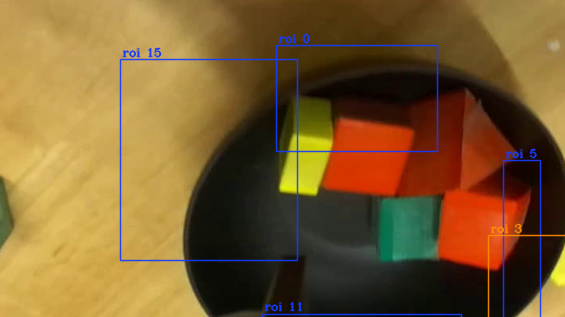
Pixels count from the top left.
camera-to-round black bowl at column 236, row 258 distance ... 29.4 cm
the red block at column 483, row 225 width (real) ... 3.8 cm
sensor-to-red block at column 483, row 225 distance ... 27.1 cm
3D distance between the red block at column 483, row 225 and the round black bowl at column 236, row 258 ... 12.3 cm
